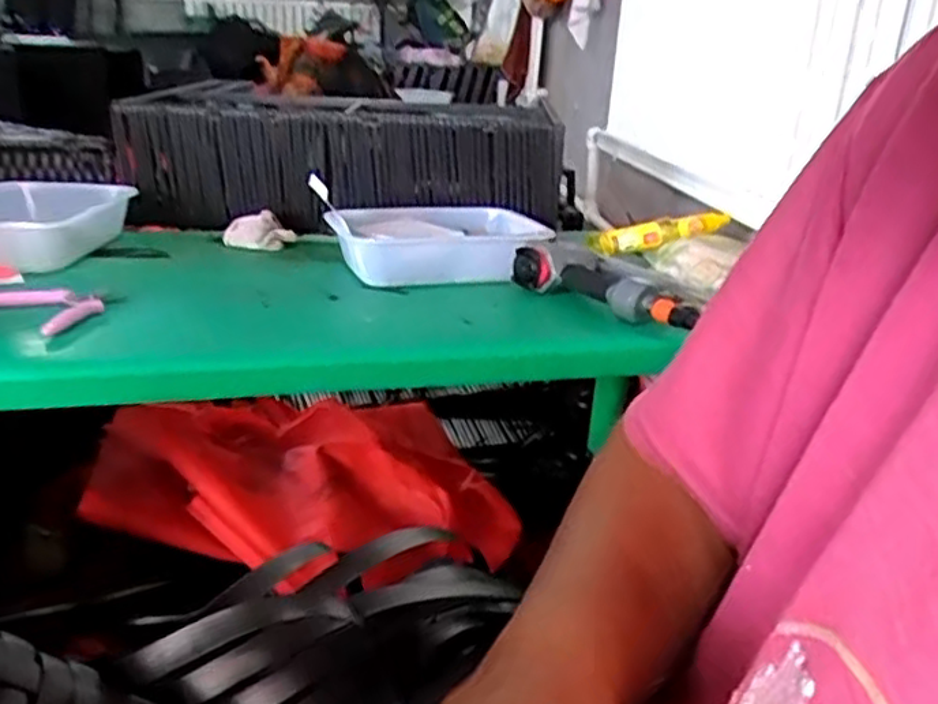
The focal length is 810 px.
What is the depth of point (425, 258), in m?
1.13
